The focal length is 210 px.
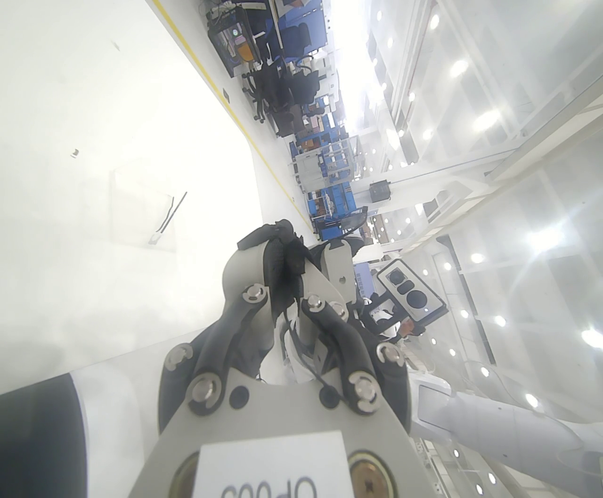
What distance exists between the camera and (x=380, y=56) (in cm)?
513.4

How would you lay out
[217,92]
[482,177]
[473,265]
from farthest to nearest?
[473,265]
[482,177]
[217,92]

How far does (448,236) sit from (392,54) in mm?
4750

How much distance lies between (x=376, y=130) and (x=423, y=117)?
1.113 metres

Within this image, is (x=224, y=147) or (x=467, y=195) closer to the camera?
(x=224, y=147)

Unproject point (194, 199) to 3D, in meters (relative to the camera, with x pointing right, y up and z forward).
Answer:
(-0.178, 0.090, 0.391)

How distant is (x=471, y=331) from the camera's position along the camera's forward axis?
5.215 metres

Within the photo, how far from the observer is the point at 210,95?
54.8 centimetres

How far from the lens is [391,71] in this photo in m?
5.123

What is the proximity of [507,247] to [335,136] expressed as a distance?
14.922ft

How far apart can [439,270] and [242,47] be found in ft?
21.778

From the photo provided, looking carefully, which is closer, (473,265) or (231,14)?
(231,14)

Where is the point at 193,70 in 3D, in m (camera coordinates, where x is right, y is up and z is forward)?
(-0.224, 0.410, 0.487)

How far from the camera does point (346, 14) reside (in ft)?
14.515

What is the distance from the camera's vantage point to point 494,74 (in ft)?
11.961

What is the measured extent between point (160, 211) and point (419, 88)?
686.3 centimetres

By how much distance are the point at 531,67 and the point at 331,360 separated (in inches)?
220.02

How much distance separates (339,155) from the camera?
5.326 meters

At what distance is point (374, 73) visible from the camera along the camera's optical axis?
17.536 feet

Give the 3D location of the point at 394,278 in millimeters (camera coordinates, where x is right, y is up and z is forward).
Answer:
(113, -33, 227)

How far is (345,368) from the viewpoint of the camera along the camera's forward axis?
6.5cm

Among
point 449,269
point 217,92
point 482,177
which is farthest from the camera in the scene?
point 449,269
